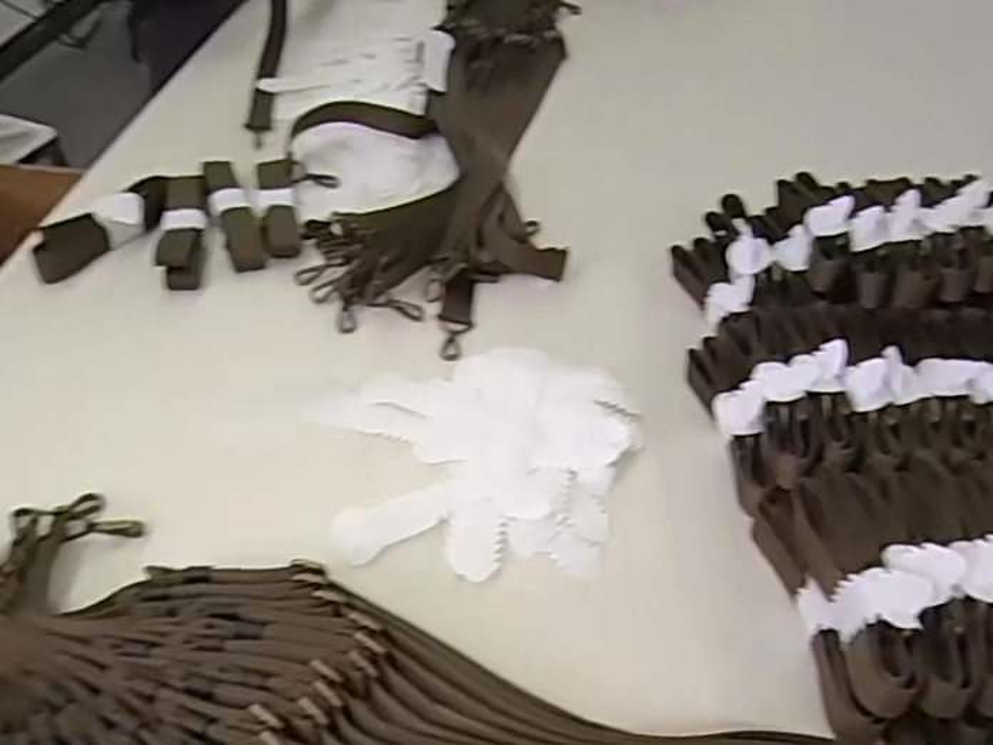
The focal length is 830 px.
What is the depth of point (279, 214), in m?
0.981
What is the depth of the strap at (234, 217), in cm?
98.2
